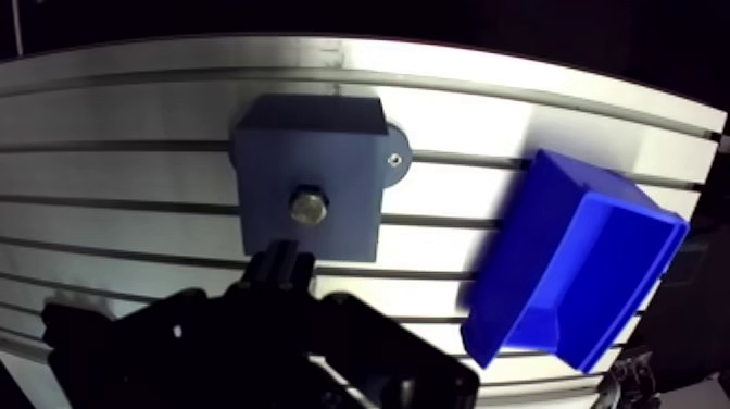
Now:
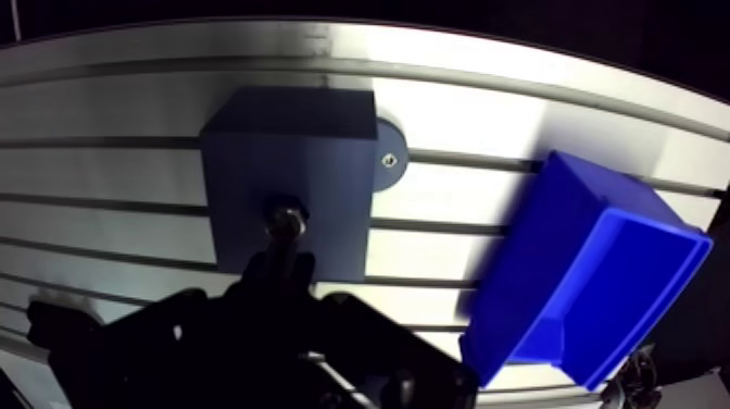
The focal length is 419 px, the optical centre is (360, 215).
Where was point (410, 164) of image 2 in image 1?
[412, 164]
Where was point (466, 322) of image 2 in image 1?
[466, 313]
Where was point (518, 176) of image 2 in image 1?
[511, 174]
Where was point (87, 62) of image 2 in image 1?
[117, 70]
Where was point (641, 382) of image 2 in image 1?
[640, 390]
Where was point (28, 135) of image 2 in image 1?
[55, 139]
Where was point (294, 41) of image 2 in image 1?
[310, 54]
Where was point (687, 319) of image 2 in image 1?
[683, 324]
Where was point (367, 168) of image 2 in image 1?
[379, 162]
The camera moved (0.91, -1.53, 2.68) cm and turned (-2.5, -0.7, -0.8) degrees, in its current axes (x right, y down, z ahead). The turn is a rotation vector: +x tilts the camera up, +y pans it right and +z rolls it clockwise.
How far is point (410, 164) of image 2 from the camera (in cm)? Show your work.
In image 1: (412, 164)
Lens distortion: small
Corrected for the turn = (412, 164) rotated by (2.5, 0.7, 0.8) degrees = (418, 146)
Parallax in y = 146 - 164 = -18 px
Pixels from centre = 146 - 215 = -69 px
Depth = (focal length * move down - pixels from centre * move ahead) / parallax = (419 * (-1.53) - (-69) * 2.68) / (-18) = (-641.07 - (-184.92)) / (-18) = -456.15 / (-18) = 25.3 cm
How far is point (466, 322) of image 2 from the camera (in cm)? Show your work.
In image 1: (466, 313)
Lens distortion: small
Corrected for the turn = (466, 313) rotated by (2.5, 0.7, 0.8) degrees = (469, 296)
Parallax in y = 296 - 322 = -26 px
Pixels from centre = 296 - 215 = 81 px
Depth = (focal length * move down - pixels from centre * move ahead) / parallax = (419 * (-1.53) - 81 * 2.68) / (-26) = (-641.07 - 217.08) / (-26) = -858.15 / (-26) = 33.0 cm
